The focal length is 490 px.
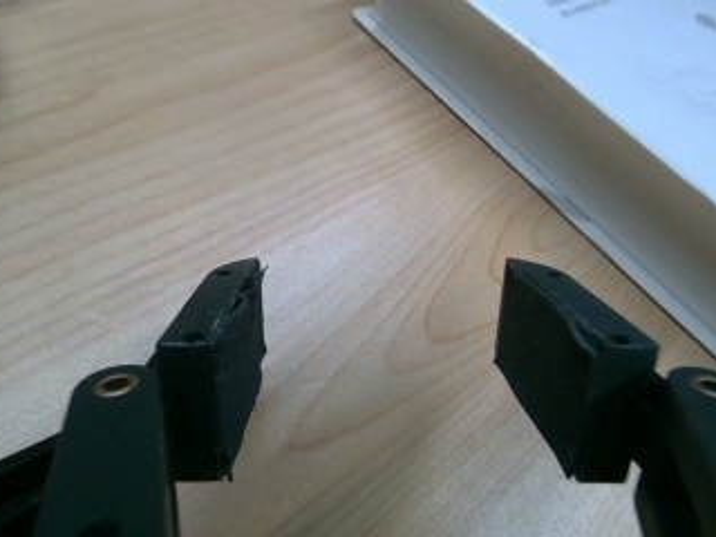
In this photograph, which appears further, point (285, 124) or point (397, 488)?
point (285, 124)

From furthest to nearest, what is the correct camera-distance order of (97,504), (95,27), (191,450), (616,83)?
(95,27) > (616,83) > (191,450) > (97,504)

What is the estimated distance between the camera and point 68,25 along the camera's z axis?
0.556ft

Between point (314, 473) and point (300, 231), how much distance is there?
6.6 cm

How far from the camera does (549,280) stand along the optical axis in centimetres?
8.8

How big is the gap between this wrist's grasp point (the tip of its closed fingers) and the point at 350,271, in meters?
0.02

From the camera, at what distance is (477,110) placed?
0.18 meters

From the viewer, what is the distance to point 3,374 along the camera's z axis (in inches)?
4.02

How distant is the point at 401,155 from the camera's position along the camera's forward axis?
0.546 feet

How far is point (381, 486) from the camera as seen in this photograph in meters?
0.11

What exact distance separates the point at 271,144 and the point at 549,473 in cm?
12.2

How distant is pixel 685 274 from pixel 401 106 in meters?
0.11

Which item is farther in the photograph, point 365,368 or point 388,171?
point 388,171

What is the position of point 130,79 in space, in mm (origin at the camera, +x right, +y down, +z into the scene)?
(-77, -64, 161)

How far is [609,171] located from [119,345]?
142mm

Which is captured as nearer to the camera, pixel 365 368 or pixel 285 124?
pixel 365 368

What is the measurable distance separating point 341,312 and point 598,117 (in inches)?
3.55

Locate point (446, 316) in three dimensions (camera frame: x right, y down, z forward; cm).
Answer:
(2.4, 1.3, 13.4)

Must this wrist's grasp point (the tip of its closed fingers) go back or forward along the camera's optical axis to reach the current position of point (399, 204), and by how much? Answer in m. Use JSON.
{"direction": "forward", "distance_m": 0.040}

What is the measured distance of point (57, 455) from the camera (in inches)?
2.04

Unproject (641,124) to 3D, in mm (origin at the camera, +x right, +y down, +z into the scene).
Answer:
(77, -40, 136)

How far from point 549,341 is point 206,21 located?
17.7 centimetres

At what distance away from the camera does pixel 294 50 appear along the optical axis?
18.8 centimetres

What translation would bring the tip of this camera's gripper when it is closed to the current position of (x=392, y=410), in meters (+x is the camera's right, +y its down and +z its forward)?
(0.004, 0.026, 0.003)

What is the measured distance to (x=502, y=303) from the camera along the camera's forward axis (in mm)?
99

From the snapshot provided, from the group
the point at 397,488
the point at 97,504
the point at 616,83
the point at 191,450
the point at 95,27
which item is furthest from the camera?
the point at 95,27

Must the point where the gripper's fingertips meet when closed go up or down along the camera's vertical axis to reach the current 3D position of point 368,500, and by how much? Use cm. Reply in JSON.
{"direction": "down", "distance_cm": 4.2}
